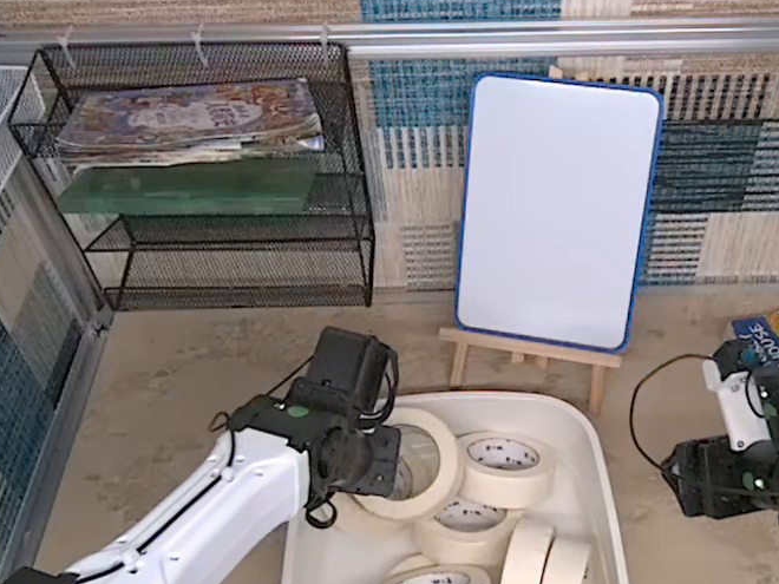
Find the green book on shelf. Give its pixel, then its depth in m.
(93, 188), 1.047 m
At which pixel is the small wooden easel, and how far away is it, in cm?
(599, 361), 105.8 cm
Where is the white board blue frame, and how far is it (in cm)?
(557, 194), 101.3 cm
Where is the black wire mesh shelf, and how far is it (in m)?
(235, 176), 1.060 m
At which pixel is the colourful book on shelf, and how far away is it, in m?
(218, 116), 0.878 m
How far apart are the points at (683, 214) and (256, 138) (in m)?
0.602
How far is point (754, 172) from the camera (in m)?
1.148
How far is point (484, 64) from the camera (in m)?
1.017
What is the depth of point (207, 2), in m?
0.945
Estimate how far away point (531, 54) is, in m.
1.009
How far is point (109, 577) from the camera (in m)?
0.490
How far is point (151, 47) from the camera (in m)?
0.942
